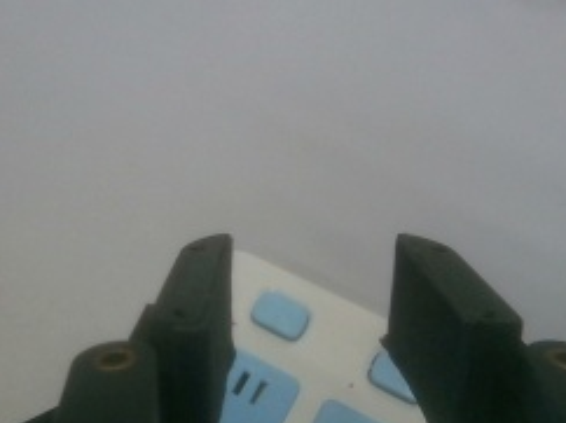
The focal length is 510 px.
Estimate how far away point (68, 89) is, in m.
0.255
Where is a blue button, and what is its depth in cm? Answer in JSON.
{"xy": [281, 314], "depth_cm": 16.7}
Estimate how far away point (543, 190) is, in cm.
21.8
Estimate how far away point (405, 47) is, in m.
0.258
